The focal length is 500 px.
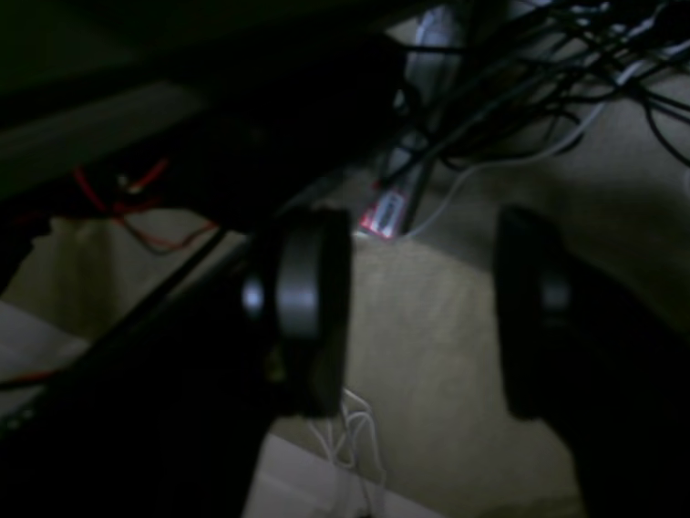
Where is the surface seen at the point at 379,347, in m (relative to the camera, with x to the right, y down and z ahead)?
(0.097, 0.238, 1.328)

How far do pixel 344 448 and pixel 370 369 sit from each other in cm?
40.3

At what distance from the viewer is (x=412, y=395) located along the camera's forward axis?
1.374 meters

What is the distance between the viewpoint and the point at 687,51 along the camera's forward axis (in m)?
0.698

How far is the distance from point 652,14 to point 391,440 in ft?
4.140

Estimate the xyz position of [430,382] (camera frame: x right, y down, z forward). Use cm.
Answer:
(23.5, 33.5, 132.5)

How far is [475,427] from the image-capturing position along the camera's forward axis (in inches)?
53.00

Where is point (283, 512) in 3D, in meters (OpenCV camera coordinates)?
(-0.194, 0.824, 1.645)

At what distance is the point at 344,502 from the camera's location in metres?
1.620

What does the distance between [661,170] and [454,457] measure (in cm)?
98.2

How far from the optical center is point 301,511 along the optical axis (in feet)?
5.366

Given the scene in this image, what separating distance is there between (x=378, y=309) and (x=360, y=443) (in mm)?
560

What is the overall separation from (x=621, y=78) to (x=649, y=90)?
5.5cm

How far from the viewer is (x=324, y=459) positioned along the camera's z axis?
167.2 centimetres

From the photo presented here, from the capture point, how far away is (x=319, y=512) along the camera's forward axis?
5.335ft

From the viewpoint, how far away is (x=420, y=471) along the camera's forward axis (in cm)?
152.7

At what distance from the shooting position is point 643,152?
86.7 centimetres
